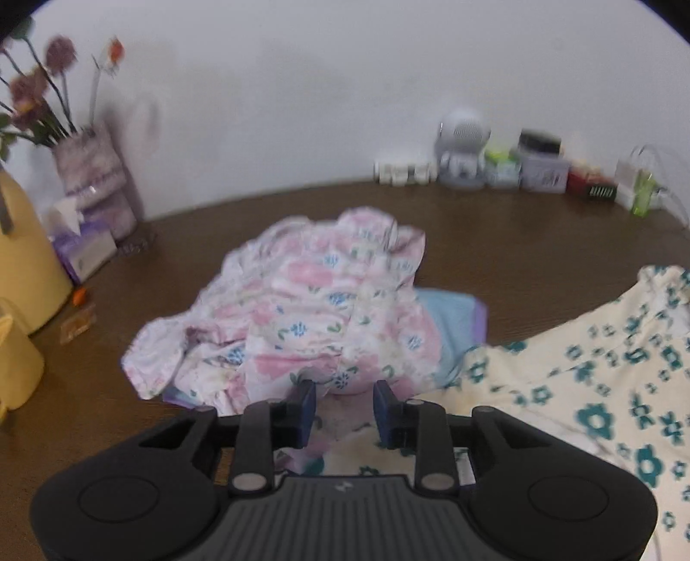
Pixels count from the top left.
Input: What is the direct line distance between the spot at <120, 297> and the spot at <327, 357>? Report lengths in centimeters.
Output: Straight line: 34.3 centimeters.
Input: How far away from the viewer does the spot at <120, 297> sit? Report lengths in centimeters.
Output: The spot at <120, 297> sits about 35.4 centimeters away.
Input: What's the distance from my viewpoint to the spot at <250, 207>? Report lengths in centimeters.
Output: Around 50.1 centimeters.
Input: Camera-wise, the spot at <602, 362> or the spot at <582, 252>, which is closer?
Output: The spot at <602, 362> is closest.
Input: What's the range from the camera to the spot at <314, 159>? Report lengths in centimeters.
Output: The camera is 51.9 centimeters from the spot at <314, 159>.
